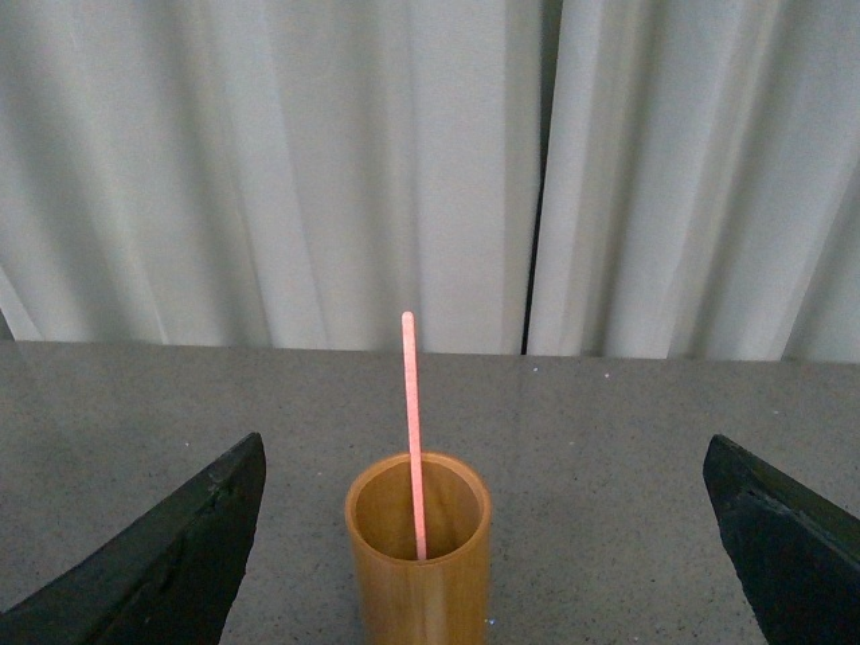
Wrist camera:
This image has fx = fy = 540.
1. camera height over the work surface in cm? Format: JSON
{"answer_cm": 35.6}
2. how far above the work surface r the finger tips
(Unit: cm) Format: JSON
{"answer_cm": 28.5}
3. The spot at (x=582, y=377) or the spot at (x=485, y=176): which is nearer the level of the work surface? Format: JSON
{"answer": "spot at (x=582, y=377)"}
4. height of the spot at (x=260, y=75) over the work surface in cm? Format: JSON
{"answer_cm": 31.2}
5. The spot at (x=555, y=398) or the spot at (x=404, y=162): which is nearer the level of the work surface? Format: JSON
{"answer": "spot at (x=555, y=398)"}
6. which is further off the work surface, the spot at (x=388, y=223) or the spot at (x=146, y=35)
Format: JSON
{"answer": "spot at (x=146, y=35)"}
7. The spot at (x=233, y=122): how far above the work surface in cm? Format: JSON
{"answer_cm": 26.8}
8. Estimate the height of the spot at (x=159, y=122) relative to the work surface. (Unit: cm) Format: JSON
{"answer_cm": 26.8}
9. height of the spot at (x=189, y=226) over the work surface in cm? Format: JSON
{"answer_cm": 15.6}
